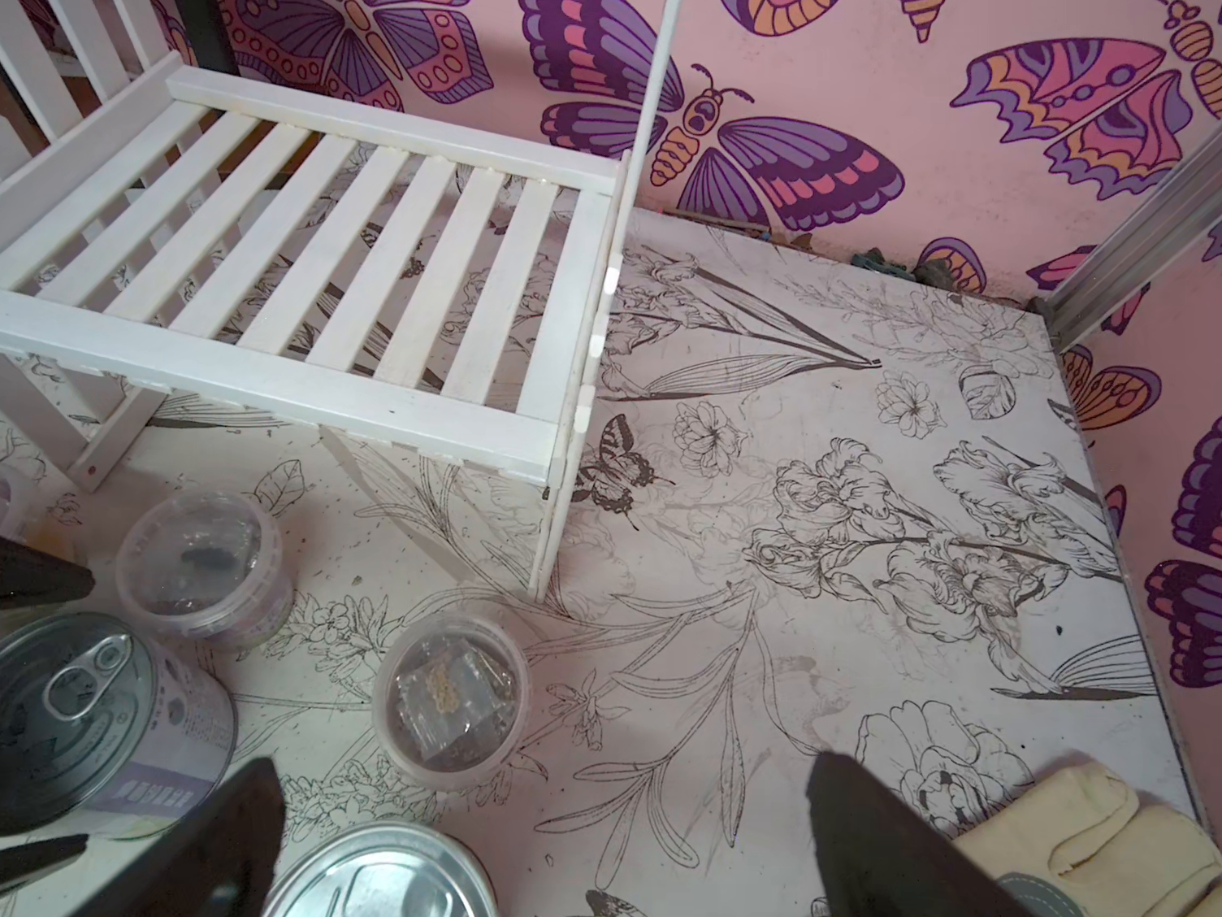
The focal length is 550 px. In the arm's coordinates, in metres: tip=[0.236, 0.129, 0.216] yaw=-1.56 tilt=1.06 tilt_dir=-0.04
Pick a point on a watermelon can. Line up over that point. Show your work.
Watermelon can: at (382, 903)
Spot straight below the gripper: (515, 847)
Offset right in the image ≈ -0.041 m
Offset up in the image ≈ -0.018 m
Image right, in the arm's axes = (cos(yaw), sin(yaw)) = (cos(-1.56), sin(-1.56)) = (0.011, -1.000)
Image up, in the arm's axes = (-sin(yaw), cos(yaw)) = (1.000, 0.011)
Move = offset right × image right + offset up × image up = -0.041 × (0.011, -1.000) + (-0.018) × (1.000, 0.011) = (-0.018, 0.041) m
New position = tip + move = (0.236, 0.129) + (-0.018, 0.041) = (0.218, 0.170) m
Distance to move = √((-0.018)² + 0.041²) = 0.045 m
Already lined up (within 0.02 m)? 0.045 ≥ 0.02, so no
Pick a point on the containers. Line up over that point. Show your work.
Containers: at (199, 566)
Spot straight below the gripper: (515, 847)
Offset right in the image ≈ -0.158 m
Offset up in the image ≈ 0.103 m
Image right, in the arm's axes = (cos(yaw), sin(yaw)) = (cos(-1.56), sin(-1.56)) = (0.011, -1.000)
Image up, in the arm's axes = (-sin(yaw), cos(yaw)) = (1.000, 0.011)
Move = offset right × image right + offset up × image up = -0.158 × (0.011, -1.000) + 0.103 × (1.000, 0.011) = (0.101, 0.159) m
New position = tip + move = (0.236, 0.129) + (0.101, 0.159) = (0.337, 0.288) m
Distance to move = √(0.101² + 0.159²) = 0.188 m
Already lined up (within 0.02 m)? 0.188 ≥ 0.02, so no
